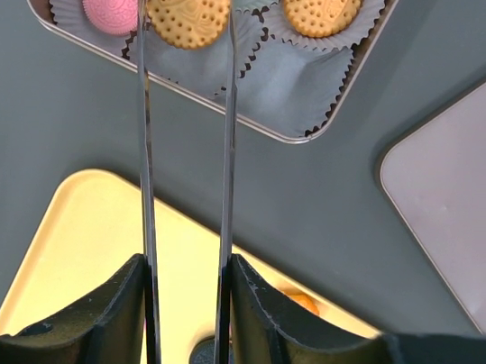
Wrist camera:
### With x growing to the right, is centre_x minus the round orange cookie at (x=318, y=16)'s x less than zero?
yes

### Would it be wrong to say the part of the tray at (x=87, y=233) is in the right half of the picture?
yes

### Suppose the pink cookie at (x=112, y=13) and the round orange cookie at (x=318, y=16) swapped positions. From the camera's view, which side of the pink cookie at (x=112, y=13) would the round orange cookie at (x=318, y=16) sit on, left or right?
left

